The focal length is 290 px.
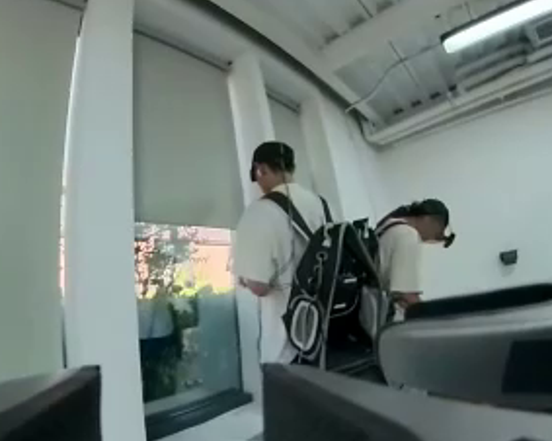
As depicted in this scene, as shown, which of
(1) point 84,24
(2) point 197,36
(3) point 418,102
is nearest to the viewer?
(1) point 84,24

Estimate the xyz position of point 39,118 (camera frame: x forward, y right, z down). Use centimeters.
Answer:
(83.8, -86.4, -40.5)

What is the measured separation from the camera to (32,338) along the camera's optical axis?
69.0 centimetres

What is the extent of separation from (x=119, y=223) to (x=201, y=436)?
106.1cm

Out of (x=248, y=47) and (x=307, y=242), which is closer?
(x=307, y=242)

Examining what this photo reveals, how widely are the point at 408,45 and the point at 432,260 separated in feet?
6.878

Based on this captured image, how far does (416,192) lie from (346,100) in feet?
4.146

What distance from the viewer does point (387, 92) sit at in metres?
3.091

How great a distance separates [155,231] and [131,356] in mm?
554

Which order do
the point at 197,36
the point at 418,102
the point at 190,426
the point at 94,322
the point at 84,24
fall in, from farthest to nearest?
the point at 418,102 > the point at 197,36 > the point at 190,426 > the point at 84,24 > the point at 94,322

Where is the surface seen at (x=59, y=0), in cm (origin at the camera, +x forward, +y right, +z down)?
(94.9, -95.0, -108.6)

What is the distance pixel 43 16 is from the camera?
2.914ft

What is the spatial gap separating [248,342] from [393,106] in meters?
3.096

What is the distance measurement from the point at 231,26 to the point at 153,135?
3.285 ft

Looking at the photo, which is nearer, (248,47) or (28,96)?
(28,96)

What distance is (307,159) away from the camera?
97.22 inches

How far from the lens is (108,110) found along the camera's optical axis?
939mm

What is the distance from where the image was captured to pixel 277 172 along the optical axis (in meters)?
1.245

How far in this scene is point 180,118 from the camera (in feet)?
4.708

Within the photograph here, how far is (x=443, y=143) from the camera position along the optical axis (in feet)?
10.575

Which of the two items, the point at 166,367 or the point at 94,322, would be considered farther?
the point at 166,367

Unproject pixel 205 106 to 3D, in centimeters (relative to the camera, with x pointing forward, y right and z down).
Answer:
(162.4, -38.6, -67.5)

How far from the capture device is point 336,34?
2.181 m
